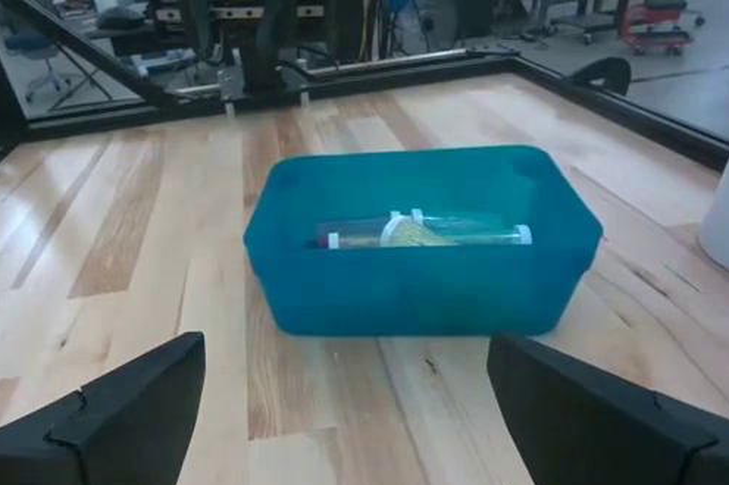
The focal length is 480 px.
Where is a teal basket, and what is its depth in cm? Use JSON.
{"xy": [419, 294], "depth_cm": 25.9}
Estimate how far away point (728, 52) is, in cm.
269.3
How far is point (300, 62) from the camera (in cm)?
66.8
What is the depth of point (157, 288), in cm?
35.3
